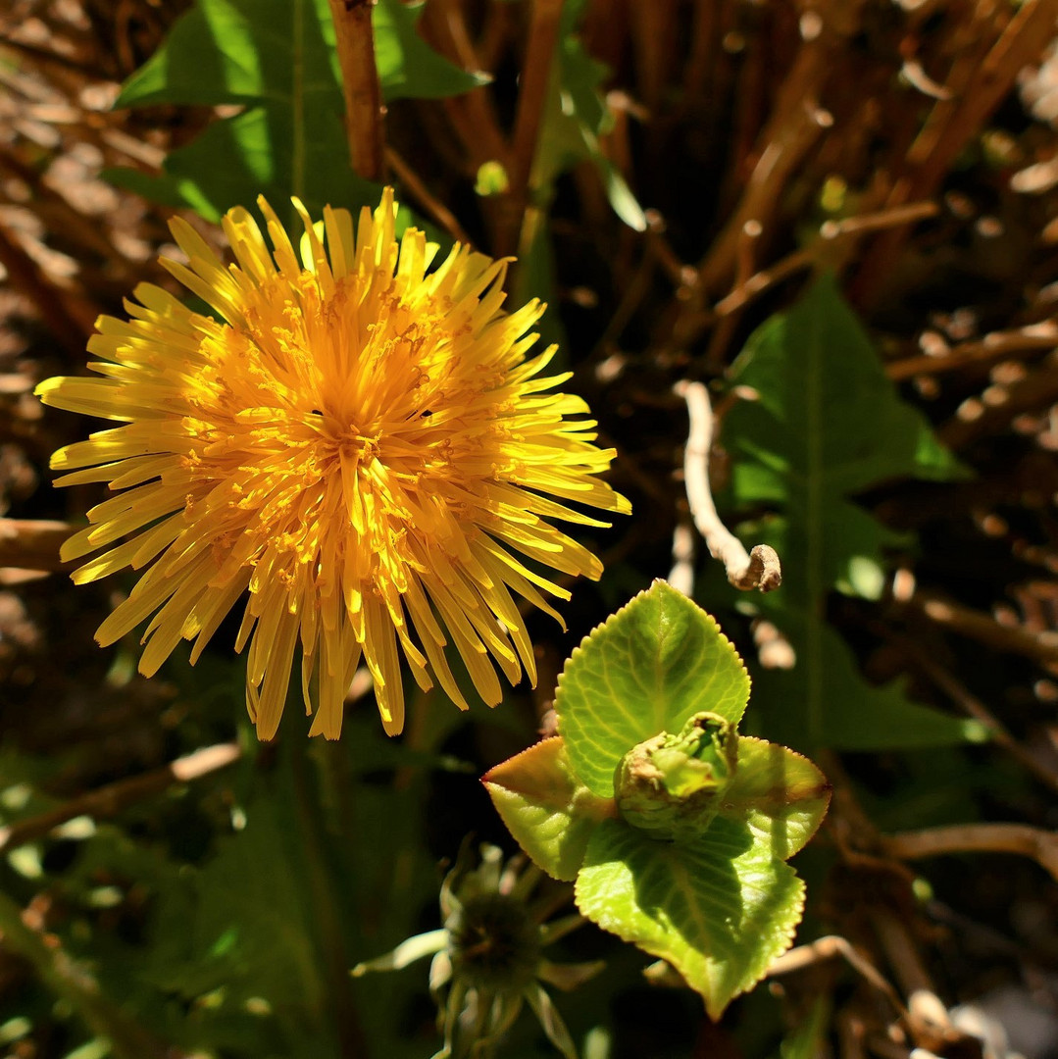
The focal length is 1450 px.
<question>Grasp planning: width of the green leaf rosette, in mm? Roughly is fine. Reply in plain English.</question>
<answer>Close to 28 millimetres.</answer>
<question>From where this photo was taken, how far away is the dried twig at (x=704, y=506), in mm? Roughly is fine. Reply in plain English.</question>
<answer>Around 113 millimetres.</answer>
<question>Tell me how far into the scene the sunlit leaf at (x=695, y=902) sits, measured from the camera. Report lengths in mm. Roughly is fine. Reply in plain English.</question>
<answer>99 millimetres or so.</answer>
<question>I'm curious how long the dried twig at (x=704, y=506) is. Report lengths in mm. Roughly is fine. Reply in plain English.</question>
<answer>I'd say 17 millimetres.</answer>
